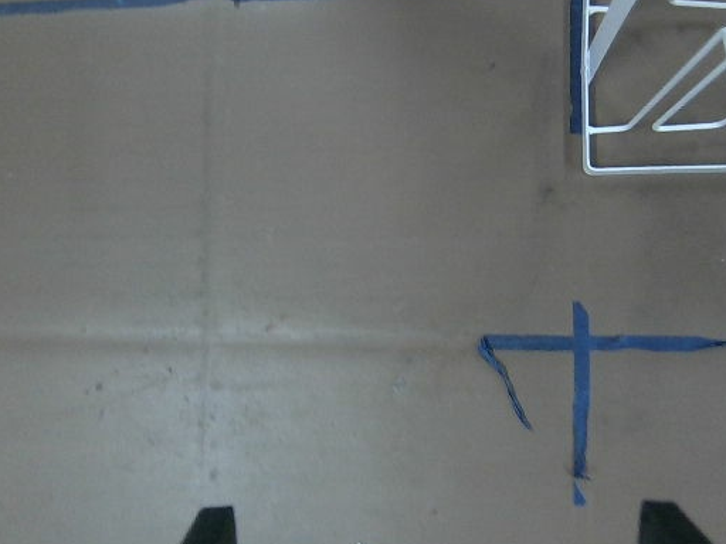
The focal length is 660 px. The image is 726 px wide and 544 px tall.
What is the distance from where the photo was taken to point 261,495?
1.470 ft

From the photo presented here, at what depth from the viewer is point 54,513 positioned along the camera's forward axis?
0.47 m

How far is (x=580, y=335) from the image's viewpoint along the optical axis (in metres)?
0.42

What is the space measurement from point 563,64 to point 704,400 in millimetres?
234

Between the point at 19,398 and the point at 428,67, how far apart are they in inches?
14.66

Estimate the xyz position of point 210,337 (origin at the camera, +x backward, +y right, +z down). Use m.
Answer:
(-0.460, -0.105, 0.046)

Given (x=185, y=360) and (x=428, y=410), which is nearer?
(x=428, y=410)

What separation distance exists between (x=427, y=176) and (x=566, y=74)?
11.3cm

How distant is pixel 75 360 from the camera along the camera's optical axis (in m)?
0.47

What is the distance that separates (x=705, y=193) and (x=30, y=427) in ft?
1.60

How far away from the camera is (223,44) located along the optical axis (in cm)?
47.0

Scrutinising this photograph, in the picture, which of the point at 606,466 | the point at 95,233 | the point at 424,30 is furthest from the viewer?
the point at 95,233

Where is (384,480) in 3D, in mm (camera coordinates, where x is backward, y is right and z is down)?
(-436, 15, 139)

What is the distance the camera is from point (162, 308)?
1.531 ft

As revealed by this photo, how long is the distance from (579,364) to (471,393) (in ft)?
0.23

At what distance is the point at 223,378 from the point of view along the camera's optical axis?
457 millimetres

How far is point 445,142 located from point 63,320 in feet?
0.98

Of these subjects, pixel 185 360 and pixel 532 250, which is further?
pixel 185 360

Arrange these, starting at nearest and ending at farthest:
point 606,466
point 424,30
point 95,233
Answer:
point 606,466
point 424,30
point 95,233

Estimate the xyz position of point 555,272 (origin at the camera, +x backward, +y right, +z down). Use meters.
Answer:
(-0.426, 0.125, 0.000)

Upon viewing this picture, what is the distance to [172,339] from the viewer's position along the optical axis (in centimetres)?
46.4

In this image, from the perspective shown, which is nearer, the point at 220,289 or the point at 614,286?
the point at 614,286

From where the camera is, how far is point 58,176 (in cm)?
48.4
